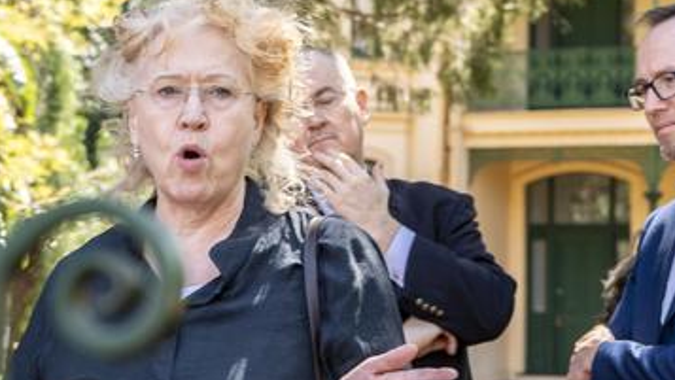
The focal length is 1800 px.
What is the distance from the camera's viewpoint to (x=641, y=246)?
14.8 feet

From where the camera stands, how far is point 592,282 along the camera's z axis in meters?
30.1

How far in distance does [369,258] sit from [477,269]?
1428mm

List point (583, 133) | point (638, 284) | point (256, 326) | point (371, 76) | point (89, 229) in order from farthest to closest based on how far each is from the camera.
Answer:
1. point (583, 133)
2. point (371, 76)
3. point (89, 229)
4. point (638, 284)
5. point (256, 326)

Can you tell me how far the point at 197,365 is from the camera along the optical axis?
123 inches

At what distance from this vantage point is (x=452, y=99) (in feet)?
38.6

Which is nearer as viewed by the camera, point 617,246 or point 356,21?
point 356,21

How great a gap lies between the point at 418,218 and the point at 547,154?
2555 centimetres

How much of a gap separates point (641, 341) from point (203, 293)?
1470 mm

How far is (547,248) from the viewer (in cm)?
3093

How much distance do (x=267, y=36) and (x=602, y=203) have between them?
28.3 m

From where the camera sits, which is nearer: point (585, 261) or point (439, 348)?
point (439, 348)

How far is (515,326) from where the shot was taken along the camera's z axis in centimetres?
3014

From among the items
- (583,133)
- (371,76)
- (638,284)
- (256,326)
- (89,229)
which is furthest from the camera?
(583,133)

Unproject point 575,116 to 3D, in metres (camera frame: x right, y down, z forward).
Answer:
(3.93, -1.22, 30.01)

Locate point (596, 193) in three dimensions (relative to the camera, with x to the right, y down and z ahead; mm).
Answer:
(4461, 64, 31384)

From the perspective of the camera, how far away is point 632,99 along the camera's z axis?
171 inches

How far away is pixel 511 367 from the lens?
99.1 ft

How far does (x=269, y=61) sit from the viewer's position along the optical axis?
346 cm

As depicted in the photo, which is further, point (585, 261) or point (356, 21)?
point (585, 261)

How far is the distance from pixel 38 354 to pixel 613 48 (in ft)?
90.2

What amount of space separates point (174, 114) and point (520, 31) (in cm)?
2712

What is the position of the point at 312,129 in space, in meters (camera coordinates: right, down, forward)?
(-0.07, -0.16, 4.87)
